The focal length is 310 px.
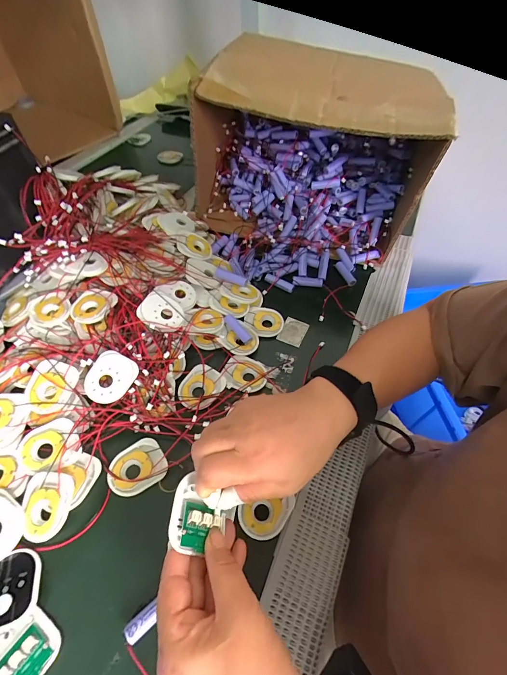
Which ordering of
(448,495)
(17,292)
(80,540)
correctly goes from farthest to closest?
1. (17,292)
2. (80,540)
3. (448,495)

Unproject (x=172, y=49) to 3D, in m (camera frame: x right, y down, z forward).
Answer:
(-0.244, -0.871, 0.943)

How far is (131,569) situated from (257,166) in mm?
636

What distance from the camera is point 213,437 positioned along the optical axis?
239 millimetres

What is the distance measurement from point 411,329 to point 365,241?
300mm

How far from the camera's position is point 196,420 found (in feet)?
1.176

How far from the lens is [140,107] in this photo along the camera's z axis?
114.3 centimetres

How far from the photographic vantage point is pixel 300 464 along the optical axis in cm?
22.9

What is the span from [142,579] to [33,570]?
3.71 inches

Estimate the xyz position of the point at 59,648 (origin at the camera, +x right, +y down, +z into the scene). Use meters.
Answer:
(-0.155, 0.248, 0.249)

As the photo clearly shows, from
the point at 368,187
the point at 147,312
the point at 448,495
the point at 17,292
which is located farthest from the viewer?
the point at 368,187

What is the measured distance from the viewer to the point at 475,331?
280mm

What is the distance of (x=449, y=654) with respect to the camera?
192mm

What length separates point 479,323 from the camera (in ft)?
0.906

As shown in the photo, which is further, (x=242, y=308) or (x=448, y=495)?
(x=242, y=308)

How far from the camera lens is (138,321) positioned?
15.43 inches

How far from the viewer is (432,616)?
0.688ft

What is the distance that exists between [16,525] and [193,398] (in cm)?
19.8

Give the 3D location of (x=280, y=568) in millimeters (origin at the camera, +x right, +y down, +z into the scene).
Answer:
(24, 212, 286)

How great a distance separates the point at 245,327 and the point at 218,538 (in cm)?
26.6

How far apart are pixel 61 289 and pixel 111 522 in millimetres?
298

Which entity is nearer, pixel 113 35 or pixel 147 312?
pixel 147 312

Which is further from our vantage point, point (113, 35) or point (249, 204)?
point (113, 35)
